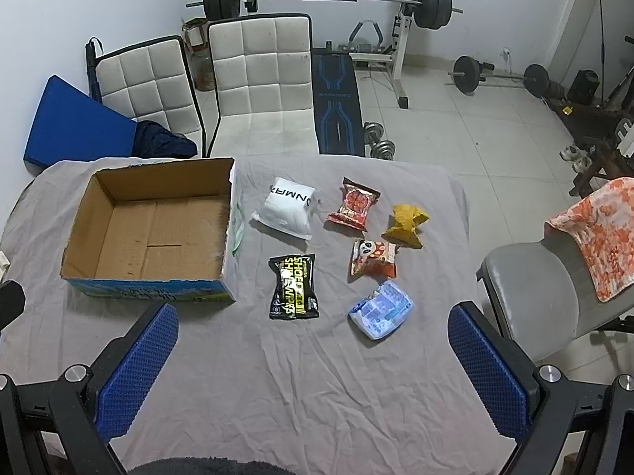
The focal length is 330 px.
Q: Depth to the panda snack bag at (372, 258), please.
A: Maybe 570 millimetres.
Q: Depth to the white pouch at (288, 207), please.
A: Maybe 620 millimetres.
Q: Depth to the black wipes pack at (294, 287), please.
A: Maybe 576 millimetres.
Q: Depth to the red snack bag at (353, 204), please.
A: Maybe 656 millimetres.
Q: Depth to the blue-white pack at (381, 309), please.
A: Maybe 529 millimetres.
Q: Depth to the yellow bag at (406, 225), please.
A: Maybe 606 millimetres.
